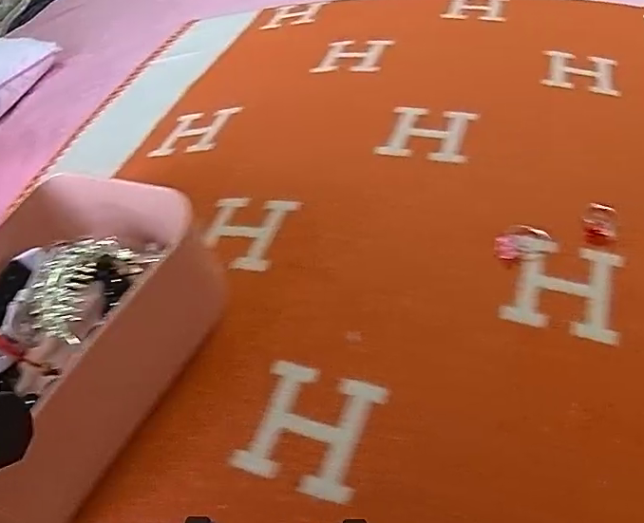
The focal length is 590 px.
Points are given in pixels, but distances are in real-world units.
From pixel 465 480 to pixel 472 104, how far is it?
8.32 inches

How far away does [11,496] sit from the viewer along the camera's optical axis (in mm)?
169

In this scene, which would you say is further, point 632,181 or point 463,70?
point 463,70

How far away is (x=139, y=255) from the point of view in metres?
0.269

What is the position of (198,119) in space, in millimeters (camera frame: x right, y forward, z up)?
(-78, 372, 96)

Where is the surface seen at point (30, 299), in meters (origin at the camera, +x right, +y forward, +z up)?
(-0.128, 0.237, -0.012)

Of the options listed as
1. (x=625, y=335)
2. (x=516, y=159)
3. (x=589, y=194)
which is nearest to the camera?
(x=625, y=335)

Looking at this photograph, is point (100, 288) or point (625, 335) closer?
point (625, 335)

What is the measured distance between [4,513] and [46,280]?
110 mm

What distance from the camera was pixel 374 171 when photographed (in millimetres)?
286

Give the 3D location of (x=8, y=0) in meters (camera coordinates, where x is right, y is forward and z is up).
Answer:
(-0.852, 1.390, 0.803)

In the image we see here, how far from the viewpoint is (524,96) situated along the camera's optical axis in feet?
1.002

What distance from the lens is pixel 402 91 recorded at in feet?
1.094

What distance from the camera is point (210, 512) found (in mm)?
183

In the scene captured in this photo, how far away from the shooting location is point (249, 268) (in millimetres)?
261

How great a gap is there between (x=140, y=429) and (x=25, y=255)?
12.2 cm

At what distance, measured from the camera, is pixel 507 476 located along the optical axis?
16.9 centimetres

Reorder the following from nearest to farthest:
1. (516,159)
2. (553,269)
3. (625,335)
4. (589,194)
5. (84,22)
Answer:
(625,335)
(553,269)
(589,194)
(516,159)
(84,22)

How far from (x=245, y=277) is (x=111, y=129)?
0.702ft

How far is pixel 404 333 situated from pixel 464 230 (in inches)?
2.30

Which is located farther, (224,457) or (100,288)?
(100,288)

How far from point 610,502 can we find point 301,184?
0.202m

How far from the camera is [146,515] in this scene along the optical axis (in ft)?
0.616
